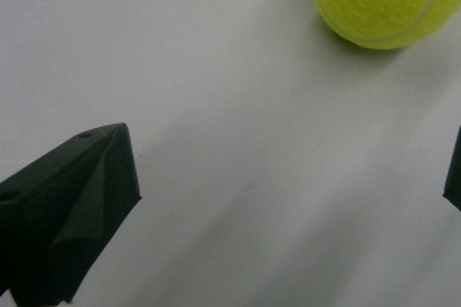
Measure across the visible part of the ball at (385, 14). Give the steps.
Physical size ≈ 5.3 cm
Endpoints: (320, 14), (451, 14)
Size in the image = 451 − 320 = 131 px
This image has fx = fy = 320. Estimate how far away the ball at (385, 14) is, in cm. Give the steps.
Depth = focal length × physical size / size in the image = 320 × 5.3 / 131 = 12.9 cm
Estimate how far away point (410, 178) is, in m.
0.135
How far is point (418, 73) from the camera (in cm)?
15.4
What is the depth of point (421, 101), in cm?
14.8
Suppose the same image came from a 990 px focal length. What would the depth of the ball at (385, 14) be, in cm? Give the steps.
Depth = focal length × physical size / size in the image = 990 × 5.3 / 131 = 40.1 cm
